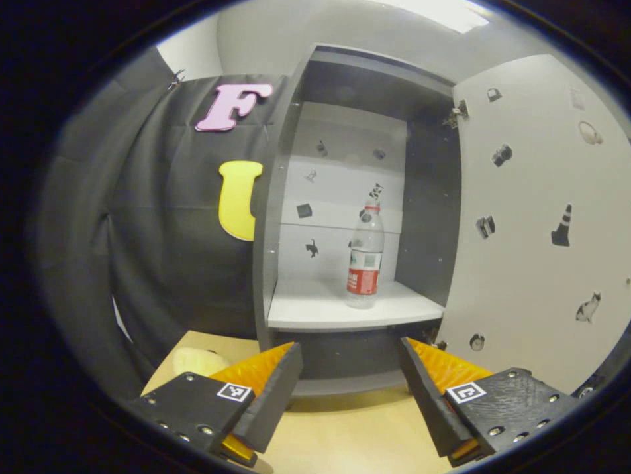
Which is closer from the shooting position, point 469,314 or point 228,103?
point 469,314

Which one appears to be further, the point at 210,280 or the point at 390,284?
the point at 210,280

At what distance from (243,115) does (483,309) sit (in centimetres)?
103.7

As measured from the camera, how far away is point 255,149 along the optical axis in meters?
0.72

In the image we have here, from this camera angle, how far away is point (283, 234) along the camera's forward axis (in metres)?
0.58

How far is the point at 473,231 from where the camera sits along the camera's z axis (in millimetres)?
305

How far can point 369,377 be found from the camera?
375 millimetres

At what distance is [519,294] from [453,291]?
0.529 feet

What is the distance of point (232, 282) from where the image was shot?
68.9 centimetres

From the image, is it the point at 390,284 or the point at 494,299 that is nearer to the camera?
the point at 494,299

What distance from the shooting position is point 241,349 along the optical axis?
0.64 meters

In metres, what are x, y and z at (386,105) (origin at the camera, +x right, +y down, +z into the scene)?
(0.190, -0.454, 0.492)

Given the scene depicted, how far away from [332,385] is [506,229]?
0.49 meters

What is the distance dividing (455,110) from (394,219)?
40.9 centimetres

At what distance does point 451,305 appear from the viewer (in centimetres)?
33.5

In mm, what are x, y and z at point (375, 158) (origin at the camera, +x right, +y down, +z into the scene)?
(177, -279, 599)

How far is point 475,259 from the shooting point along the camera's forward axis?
293mm
